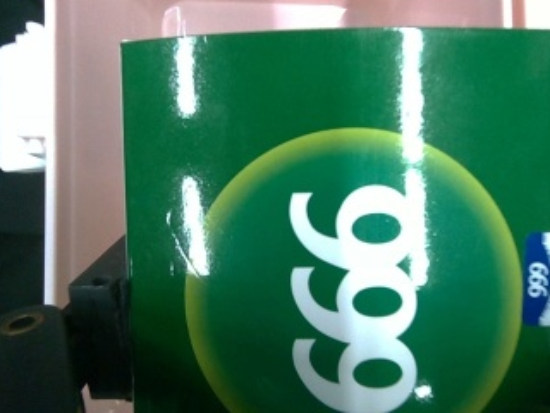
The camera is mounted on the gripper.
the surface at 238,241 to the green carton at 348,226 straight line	1.9 cm.
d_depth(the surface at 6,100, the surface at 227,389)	6.8 cm.
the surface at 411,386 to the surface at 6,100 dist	15.4 cm.
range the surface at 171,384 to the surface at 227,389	1.1 cm.
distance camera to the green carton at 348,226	6.2 cm.
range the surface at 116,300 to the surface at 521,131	7.6 cm.
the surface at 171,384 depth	7.0 cm.
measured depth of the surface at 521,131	6.0 cm.
